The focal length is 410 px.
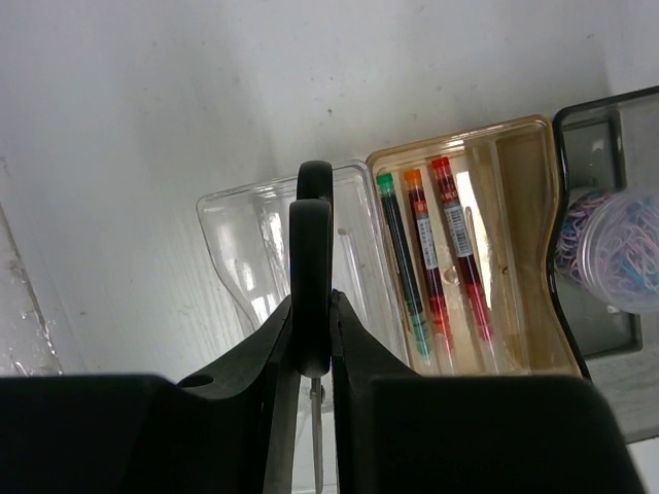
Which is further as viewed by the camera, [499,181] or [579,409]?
[499,181]

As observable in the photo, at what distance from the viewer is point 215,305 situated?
0.854 feet

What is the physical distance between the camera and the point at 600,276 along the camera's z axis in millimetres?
192

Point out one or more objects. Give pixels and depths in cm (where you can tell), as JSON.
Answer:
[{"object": "clear bin", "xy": [242, 242]}, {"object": "smoky grey bin", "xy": [608, 118], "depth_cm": 22.6}, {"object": "amber bin", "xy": [515, 206], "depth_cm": 22.4}]

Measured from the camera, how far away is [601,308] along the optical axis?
0.248 m

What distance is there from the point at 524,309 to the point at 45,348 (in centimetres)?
31.1

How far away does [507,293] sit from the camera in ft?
0.806

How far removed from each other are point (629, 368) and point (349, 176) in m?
0.202

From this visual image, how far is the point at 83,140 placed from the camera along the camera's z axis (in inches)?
9.59

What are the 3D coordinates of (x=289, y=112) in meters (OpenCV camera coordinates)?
(-0.024, -0.079, 0.235)

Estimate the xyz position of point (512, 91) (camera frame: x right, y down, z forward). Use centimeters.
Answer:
(10.2, -8.9, 22.7)

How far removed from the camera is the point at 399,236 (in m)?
0.239

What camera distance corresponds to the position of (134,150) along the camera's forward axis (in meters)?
0.243

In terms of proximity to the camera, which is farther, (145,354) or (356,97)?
(145,354)

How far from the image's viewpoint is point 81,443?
0.100ft

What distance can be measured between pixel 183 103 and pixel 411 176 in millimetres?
139

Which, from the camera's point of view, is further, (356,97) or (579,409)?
(356,97)
